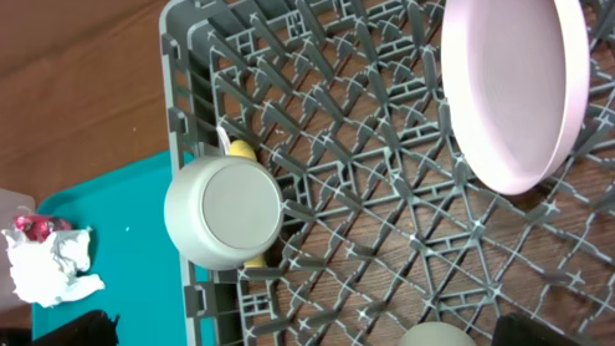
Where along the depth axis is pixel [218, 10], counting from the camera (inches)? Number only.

18.9

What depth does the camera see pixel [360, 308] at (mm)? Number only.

404

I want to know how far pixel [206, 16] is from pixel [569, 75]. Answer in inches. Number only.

15.5

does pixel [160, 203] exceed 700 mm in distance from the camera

no

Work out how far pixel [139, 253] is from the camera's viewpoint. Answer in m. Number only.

0.520

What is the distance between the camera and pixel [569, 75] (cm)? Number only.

22.6

